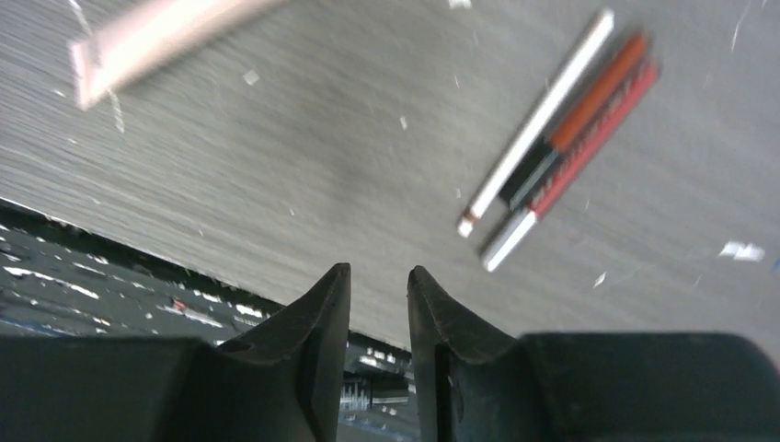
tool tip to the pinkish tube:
13.7 cm.
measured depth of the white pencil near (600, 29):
19.0 cm.
